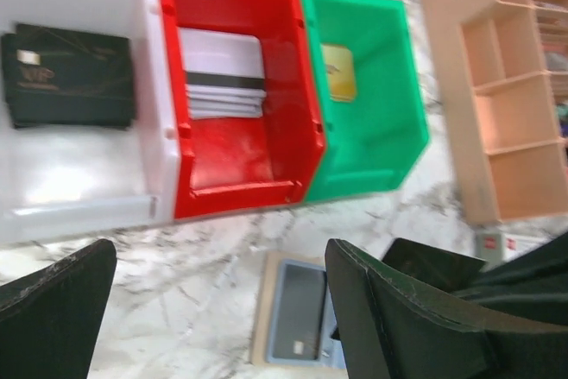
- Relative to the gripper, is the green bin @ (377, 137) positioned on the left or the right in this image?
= right
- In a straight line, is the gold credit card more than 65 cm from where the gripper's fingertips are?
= No
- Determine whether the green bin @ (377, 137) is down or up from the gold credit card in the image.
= down
